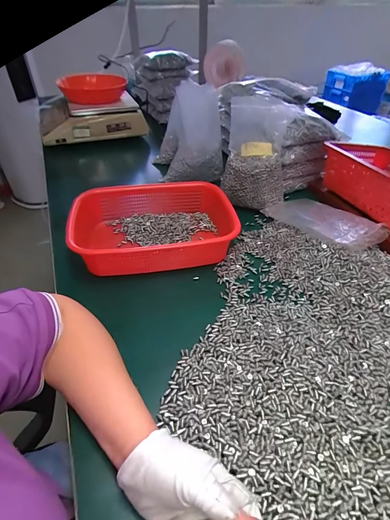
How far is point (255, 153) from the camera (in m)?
0.58
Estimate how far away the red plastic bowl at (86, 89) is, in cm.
88.6
